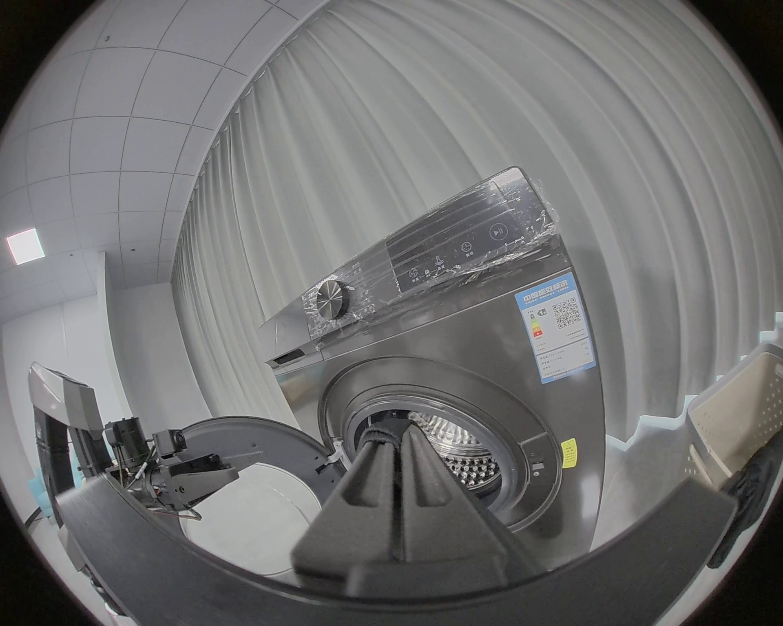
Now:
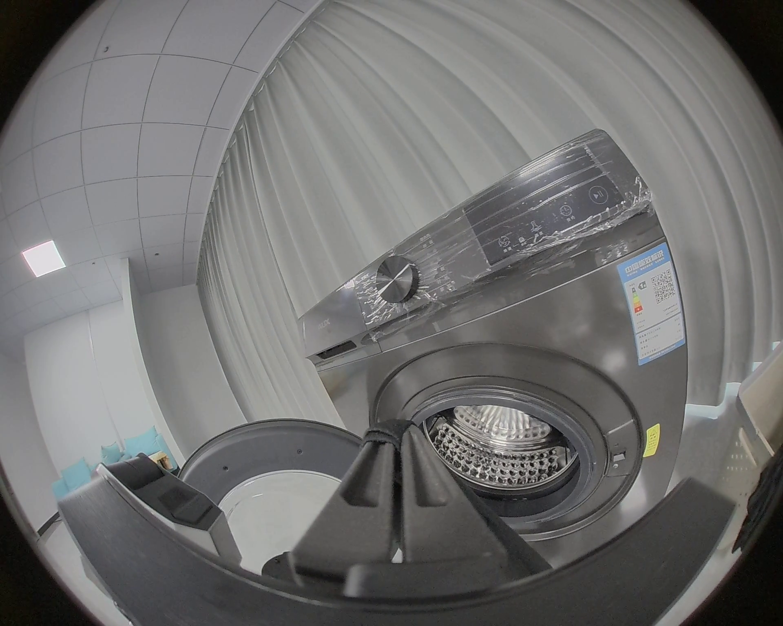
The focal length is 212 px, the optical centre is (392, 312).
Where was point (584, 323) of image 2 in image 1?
[488, 344]
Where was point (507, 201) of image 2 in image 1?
[419, 238]
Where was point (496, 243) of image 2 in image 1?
[407, 274]
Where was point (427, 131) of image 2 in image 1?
[394, 149]
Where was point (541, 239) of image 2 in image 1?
[442, 272]
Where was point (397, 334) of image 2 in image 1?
[334, 345]
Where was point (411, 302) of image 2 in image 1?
[342, 319]
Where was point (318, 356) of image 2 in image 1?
[275, 361]
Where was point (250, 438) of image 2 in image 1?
[211, 432]
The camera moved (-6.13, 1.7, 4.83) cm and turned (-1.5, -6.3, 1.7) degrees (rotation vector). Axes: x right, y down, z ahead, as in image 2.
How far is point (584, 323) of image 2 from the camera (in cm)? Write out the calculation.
Same point in image 1: (488, 344)
Lens distortion: too large to triangulate
Depth by eye ≈ 17.0 cm
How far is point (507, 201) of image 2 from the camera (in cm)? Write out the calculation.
Same point in image 1: (419, 238)
Lens distortion: too large to triangulate
Depth by eye ≈ 18.7 cm
